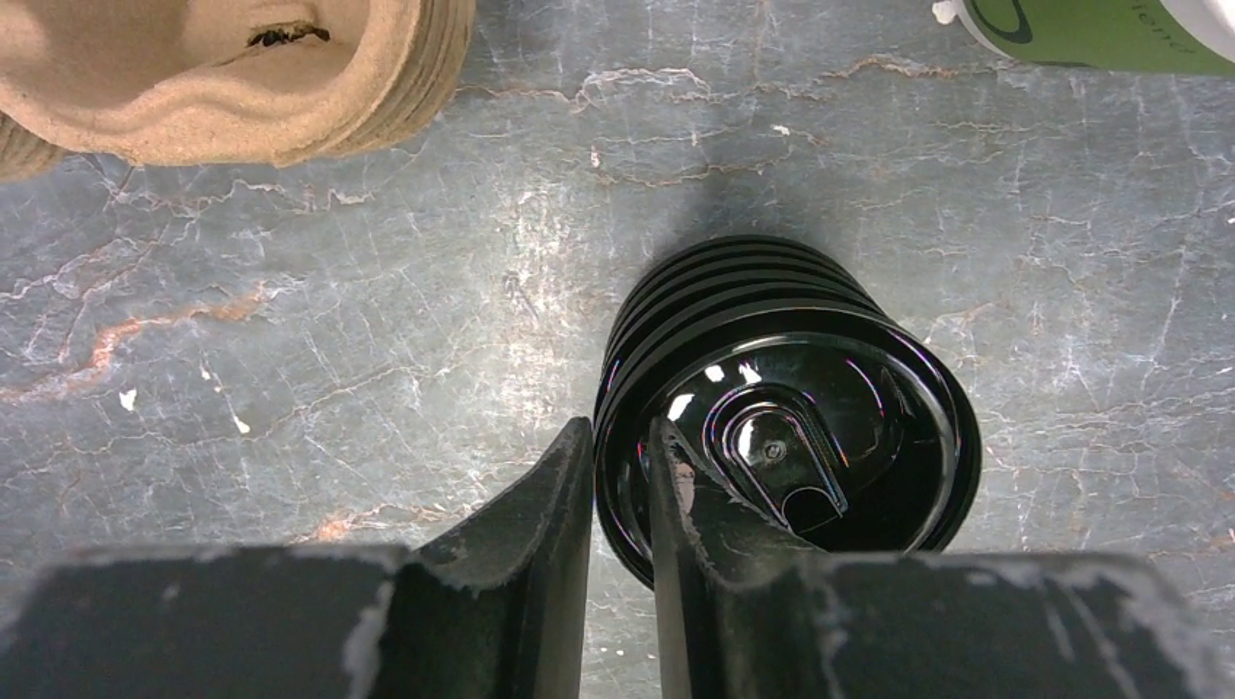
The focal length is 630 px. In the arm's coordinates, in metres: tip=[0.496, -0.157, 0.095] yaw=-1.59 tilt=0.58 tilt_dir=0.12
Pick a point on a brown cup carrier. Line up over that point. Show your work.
Brown cup carrier: at (96, 101)
Spot straight below the gripper: (619, 430)
Gap right in the image ≈ -0.115 m
Gap up in the image ≈ 0.074 m
Image right, in the arm's axes = (cos(yaw), sin(yaw)) = (cos(-1.59), sin(-1.59)) = (-0.019, -1.000)
Image up, in the arm's axes = (-sin(yaw), cos(yaw)) = (1.000, -0.019)
Move = gap right * image right + gap up * image up = -0.115 * (-0.019, -1.000) + 0.074 * (1.000, -0.019) = (0.076, 0.114) m
New position = tip + move = (0.496, -0.157) + (0.076, 0.114) = (0.572, -0.043) m
Distance to move = sqrt(0.076^2 + 0.114^2) = 0.137 m
Lined up to begin with (within 0.02 m)? 0.137 >= 0.02, so no
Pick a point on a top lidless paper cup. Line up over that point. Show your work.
Top lidless paper cup: at (1113, 35)
Spot straight below the gripper: (619, 430)
Gap right in the image ≈ 0.093 m
Gap up in the image ≈ 0.084 m
Image right, in the arm's axes = (cos(yaw), sin(yaw)) = (cos(-1.59), sin(-1.59)) = (-0.019, -1.000)
Image up, in the arm's axes = (-sin(yaw), cos(yaw)) = (1.000, -0.019)
Move = gap right * image right + gap up * image up = 0.093 * (-0.019, -1.000) + 0.084 * (1.000, -0.019) = (0.082, -0.095) m
New position = tip + move = (0.496, -0.157) + (0.082, -0.095) = (0.578, -0.252) m
Distance to move = sqrt(0.082^2 + (-0.095)^2) = 0.125 m
Lined up to begin with (within 0.02 m)? 0.125 >= 0.02, so no
